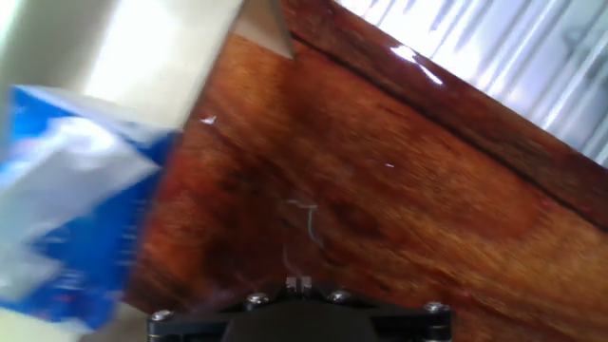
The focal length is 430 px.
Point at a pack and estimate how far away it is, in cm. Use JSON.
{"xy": [67, 210], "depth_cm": 23.8}
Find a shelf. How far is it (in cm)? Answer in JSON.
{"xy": [153, 47], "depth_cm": 29.6}
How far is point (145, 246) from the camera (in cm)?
56.8
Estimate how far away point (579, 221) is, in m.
0.529
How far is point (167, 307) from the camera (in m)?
0.565
